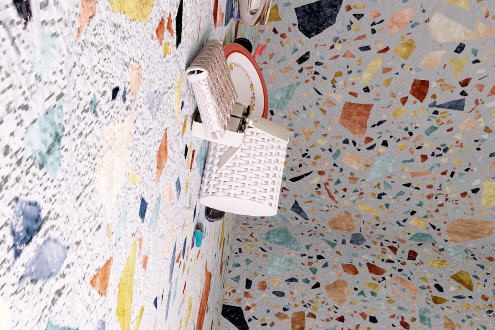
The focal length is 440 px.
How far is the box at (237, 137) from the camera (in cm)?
84.0
